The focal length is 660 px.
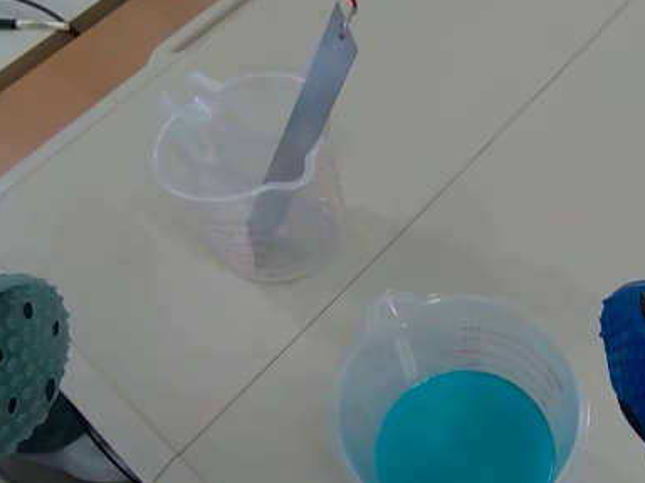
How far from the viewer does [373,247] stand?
15.18 inches

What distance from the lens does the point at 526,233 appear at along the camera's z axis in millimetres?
366

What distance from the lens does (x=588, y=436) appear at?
0.292 metres

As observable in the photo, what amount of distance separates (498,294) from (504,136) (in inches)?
4.55

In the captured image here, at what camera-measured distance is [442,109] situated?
0.438 m

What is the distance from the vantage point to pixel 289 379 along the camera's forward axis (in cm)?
34.9

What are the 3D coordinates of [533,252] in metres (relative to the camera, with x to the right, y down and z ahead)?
(0.118, 0.006, 0.358)

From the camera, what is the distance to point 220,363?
1.200 feet

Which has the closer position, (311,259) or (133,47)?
(311,259)

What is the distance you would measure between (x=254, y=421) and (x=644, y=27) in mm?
364

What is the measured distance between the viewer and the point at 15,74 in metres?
0.973

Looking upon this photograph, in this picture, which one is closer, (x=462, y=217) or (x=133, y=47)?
(x=462, y=217)

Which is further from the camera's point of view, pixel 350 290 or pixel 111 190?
pixel 111 190

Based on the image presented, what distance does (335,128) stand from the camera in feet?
1.479

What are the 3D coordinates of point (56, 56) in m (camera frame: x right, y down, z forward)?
(-0.366, -0.256, 0.971)

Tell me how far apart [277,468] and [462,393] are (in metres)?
0.101

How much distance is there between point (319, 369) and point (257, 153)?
0.137 metres

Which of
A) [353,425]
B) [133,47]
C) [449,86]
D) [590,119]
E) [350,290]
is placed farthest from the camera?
[133,47]

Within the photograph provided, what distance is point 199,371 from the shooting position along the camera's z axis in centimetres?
36.6

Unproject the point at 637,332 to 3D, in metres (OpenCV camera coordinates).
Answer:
(0.048, 0.014, 0.096)

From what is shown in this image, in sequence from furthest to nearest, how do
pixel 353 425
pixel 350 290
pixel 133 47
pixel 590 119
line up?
1. pixel 133 47
2. pixel 590 119
3. pixel 350 290
4. pixel 353 425

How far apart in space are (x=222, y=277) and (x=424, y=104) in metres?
0.176
